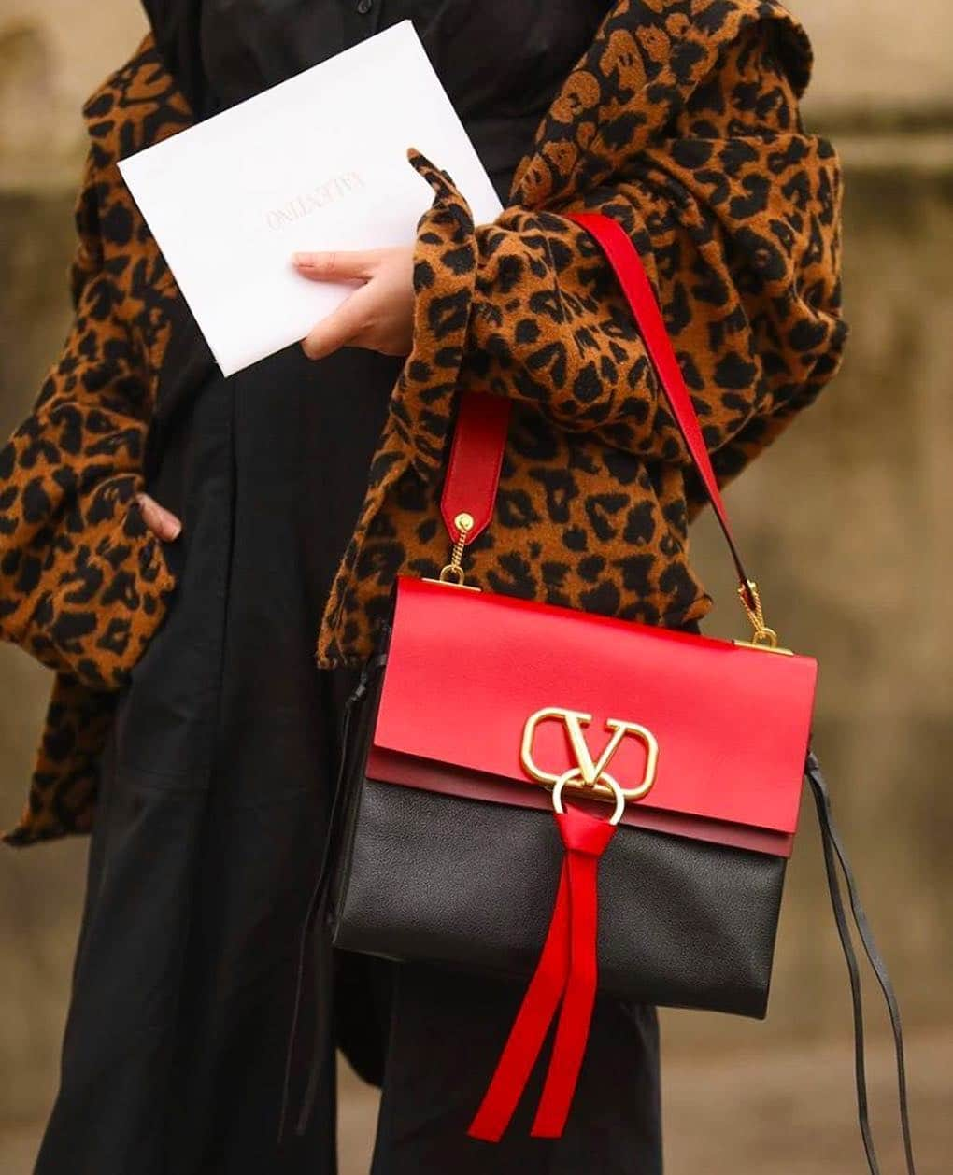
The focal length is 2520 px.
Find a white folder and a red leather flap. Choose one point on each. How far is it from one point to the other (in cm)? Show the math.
White folder: at (302, 190), depth ≈ 166.0 cm
Red leather flap: at (603, 679), depth ≈ 162.5 cm
Difference across the image ≈ 37.7 cm
Depth difference = 166.0 - 162.5 = 3.5 cm
Total distance = sqrt(difference across the image^2 + depth difference^2) = sqrt(37.7^2 + 3.5^2) = 37.9 cm
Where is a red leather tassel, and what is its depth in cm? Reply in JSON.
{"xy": [552, 989], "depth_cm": 159.6}
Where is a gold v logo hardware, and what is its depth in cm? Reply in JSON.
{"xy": [584, 757], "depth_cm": 160.4}
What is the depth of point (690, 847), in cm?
163.2
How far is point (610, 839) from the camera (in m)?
1.608
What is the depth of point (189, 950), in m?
1.812
